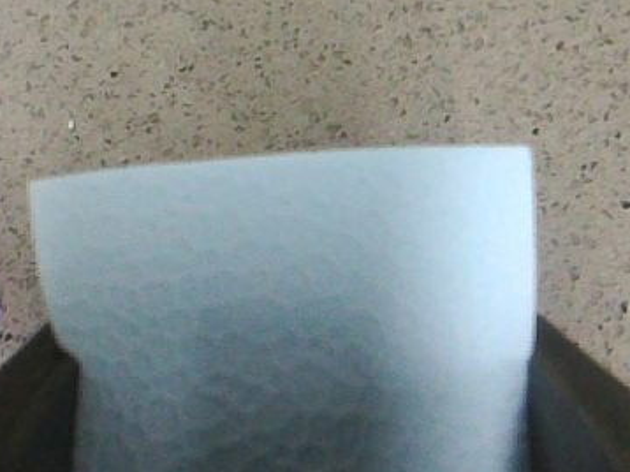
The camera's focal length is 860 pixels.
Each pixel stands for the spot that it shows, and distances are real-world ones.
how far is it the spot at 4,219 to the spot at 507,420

19.8 centimetres

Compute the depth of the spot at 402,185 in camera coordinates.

9.5 centimetres

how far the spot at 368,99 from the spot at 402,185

15.1 centimetres

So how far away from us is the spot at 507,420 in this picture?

10.1 centimetres

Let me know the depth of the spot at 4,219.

25.9 centimetres

